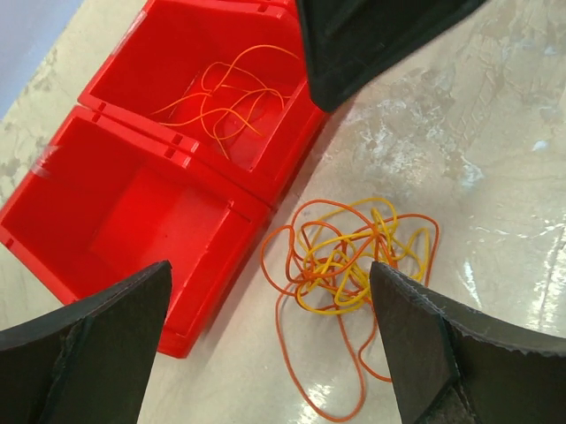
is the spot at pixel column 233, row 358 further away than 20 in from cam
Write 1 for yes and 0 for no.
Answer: 0
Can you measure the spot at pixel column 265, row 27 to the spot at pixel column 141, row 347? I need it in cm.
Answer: 22.8 cm
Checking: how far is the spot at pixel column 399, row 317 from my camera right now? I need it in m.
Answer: 0.112 m
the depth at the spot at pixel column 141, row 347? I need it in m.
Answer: 0.115 m
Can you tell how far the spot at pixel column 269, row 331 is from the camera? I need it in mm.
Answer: 245 mm
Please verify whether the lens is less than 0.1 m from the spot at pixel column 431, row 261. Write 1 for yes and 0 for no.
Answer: 0
